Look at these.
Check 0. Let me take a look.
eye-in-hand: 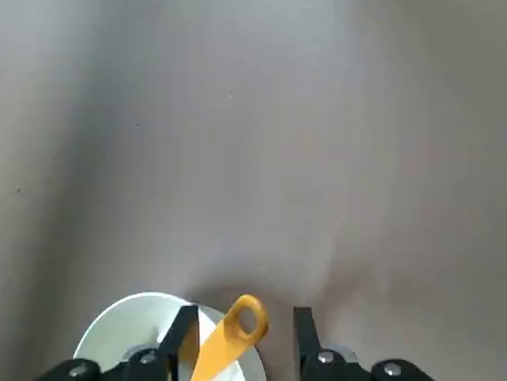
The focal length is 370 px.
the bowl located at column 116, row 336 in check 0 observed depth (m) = 0.23
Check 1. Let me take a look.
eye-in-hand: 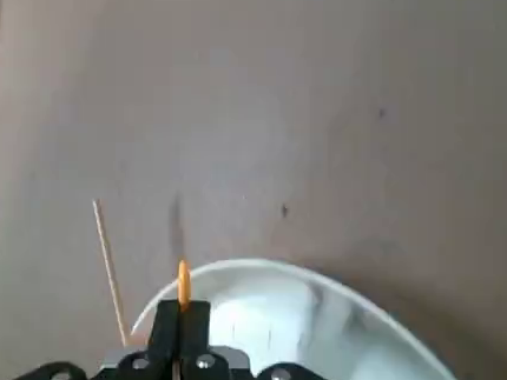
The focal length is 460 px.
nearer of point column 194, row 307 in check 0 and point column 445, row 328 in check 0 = point column 194, row 307 in check 0
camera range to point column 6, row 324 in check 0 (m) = 0.32
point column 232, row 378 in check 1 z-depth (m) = 0.11
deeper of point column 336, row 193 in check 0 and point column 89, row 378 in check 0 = point column 336, row 193 in check 0
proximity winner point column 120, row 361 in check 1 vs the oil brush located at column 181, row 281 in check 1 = point column 120, row 361 in check 1
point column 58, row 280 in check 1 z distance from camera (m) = 0.30
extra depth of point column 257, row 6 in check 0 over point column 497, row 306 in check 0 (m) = 0.09
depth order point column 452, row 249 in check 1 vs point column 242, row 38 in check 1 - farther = point column 242, row 38 in check 1
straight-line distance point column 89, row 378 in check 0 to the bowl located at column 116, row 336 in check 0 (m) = 0.14
